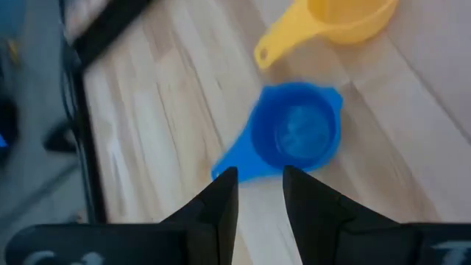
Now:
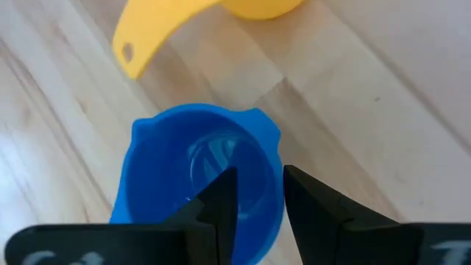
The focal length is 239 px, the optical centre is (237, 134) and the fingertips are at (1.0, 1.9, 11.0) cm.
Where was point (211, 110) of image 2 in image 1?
[307, 87]
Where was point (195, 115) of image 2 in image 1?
[298, 89]
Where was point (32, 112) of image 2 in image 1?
[187, 83]
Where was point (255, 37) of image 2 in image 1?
[338, 54]
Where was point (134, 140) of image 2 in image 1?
[262, 96]
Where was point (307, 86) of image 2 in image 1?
[365, 87]
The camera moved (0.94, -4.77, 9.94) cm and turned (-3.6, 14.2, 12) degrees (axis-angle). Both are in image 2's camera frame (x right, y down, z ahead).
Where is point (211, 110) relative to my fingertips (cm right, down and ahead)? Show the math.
Same point in image 1: (307, 87)
Lens distortion: small
With the camera's turn undone = (307, 87) rotated by (3.6, -14.2, -12) degrees = (234, 66)
Shift in y = 66 - 110 = -44 px
Pixels from centre = 66 - 134 = -68 px
Depth = (focal length * move down - pixels from centre * move ahead) / shift = (239 * (-4.77) - (-68) * 9.94) / (-44) = (-1140.03 - (-675.92)) / (-44) = -464.11 / (-44) = 10.5 cm
Right of the camera = (x - centre x) * depth / focal length = (211 - 237) * 10.5 / 239 = -1.1 cm
Down from the camera = (y - centre y) * depth / focal length = (110 - 134) * 10.5 / 239 = -1.1 cm
From the fingertips = (right, down, depth) - fingertips = (-1.1, -1.1, 10.5) - (1.0, 1.9, 11.0) = (-2.1, -3.0, -0.5) cm
Would the fingertips close on that exact spot? no
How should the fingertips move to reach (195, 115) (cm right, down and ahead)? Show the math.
Same point in image 1: (298, 89)
Lens distortion: small
With the camera's turn undone = (298, 89) rotated by (3.6, -14.2, -12) degrees = (226, 69)
Shift in y = 69 - 115 = -46 px
Pixels from centre = 69 - 134 = -65 px
Depth = (focal length * move down - pixels from centre * move ahead) / shift = (239 * (-4.77) - (-65) * 9.94) / (-46) = (-1140.03 - (-646.1)) / (-46) = -493.93 / (-46) = 10.7 cm
Right of the camera = (x - centre x) * depth / focal length = (195 - 237) * 10.7 / 239 = -1.9 cm
Down from the camera = (y - centre y) * depth / focal length = (115 - 134) * 10.7 / 239 = -0.9 cm
From the fingertips = (right, down, depth) - fingertips = (-1.9, -0.9, 10.7) - (1.0, 1.9, 11.0) = (-2.9, -2.8, -0.3) cm
Would the fingertips close on that exact spot? no
